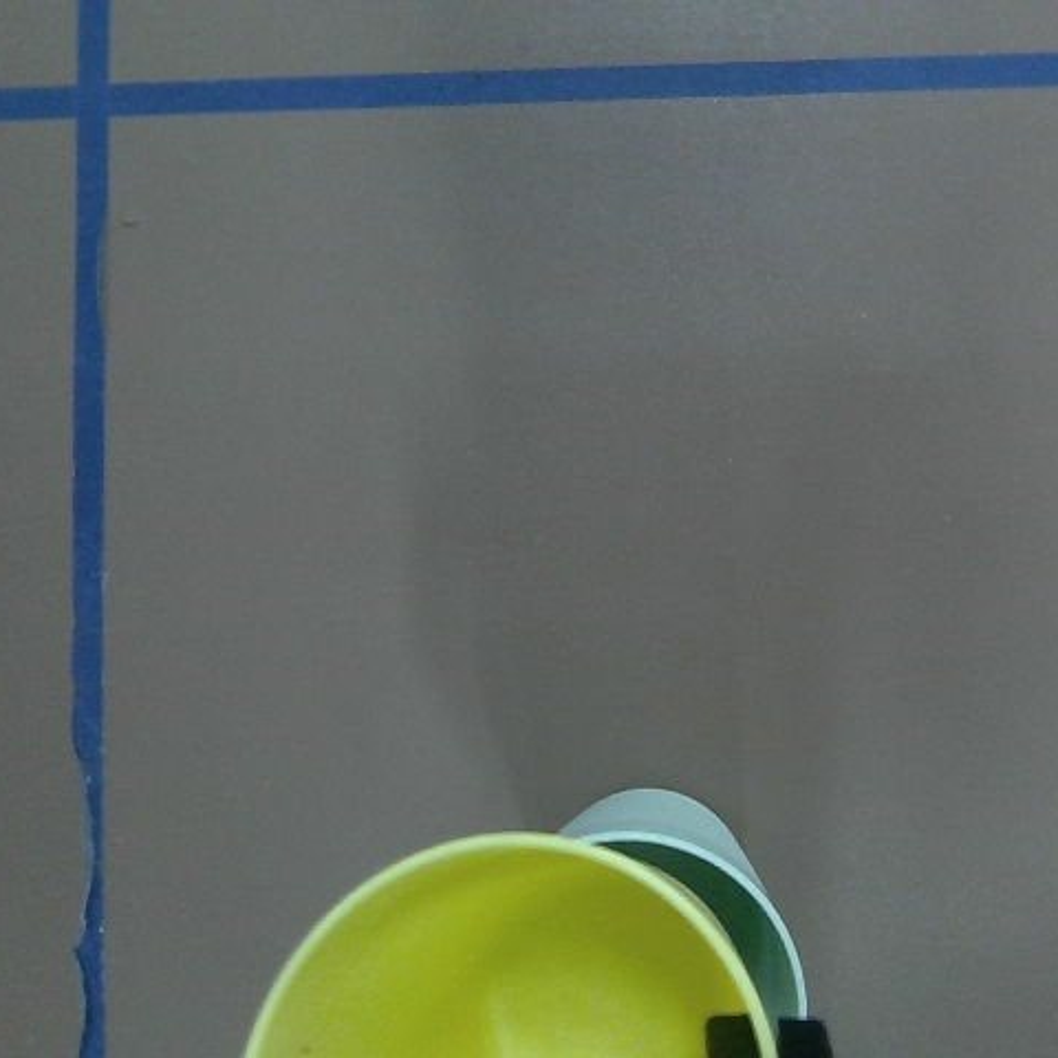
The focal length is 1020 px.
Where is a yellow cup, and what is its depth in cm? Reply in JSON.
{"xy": [494, 946], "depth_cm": 20.6}
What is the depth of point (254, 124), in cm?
31.2
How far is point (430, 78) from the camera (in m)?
0.31
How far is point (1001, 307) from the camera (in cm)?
30.5
